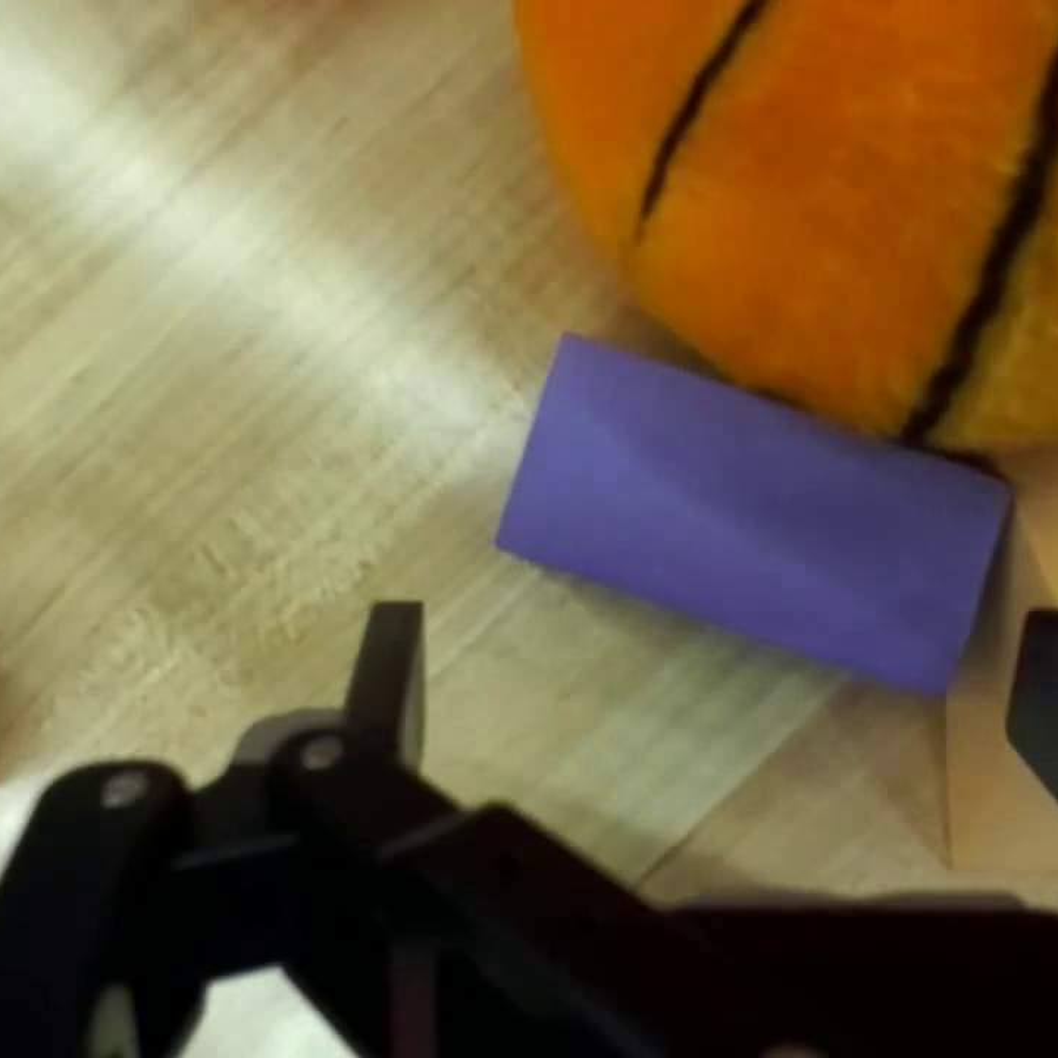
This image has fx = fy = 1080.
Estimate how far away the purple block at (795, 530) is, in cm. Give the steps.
True span ≈ 7.4 cm
Edges: (526, 442), (983, 592)
Apparent span = √((983 − 526)² + (592 − 442)²) = 481 px
Depth = focal length × true span ÷ apparent span = 1080 × 7.4 ÷ 481 = 16.6 cm
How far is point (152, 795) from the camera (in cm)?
10.4
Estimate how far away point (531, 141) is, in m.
0.213
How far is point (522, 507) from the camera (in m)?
0.175
